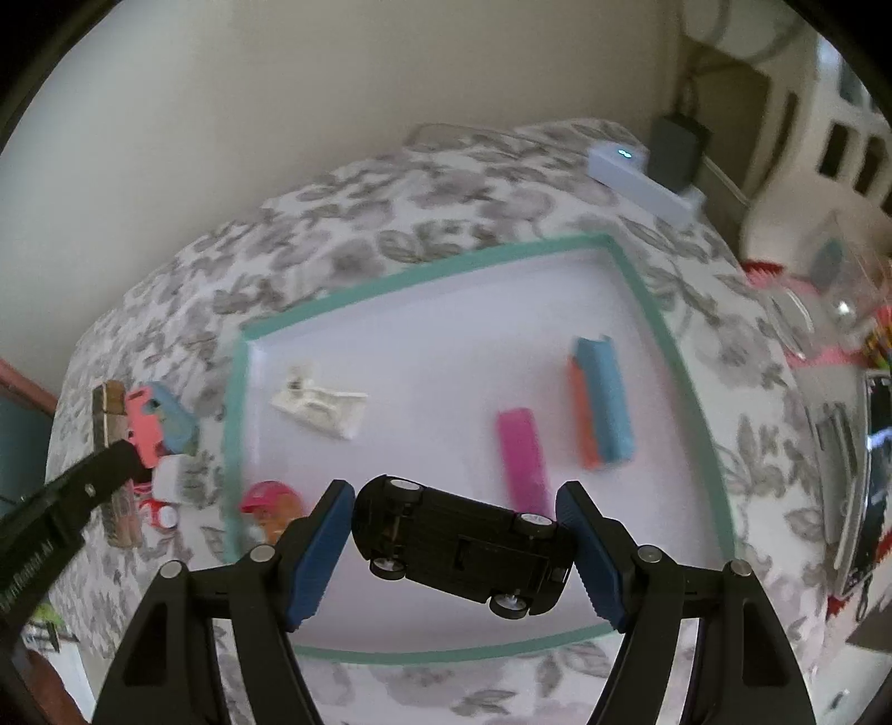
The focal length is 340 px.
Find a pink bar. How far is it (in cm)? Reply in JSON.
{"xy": [521, 452], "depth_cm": 18.2}
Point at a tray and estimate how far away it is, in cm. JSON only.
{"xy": [663, 334], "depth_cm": 17.7}
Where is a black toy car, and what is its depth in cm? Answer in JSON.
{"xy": [462, 544], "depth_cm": 9.7}
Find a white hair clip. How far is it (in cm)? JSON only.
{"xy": [317, 404], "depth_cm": 18.8}
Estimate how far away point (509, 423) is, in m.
0.190
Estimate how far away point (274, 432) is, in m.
0.229
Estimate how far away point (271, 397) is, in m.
0.241
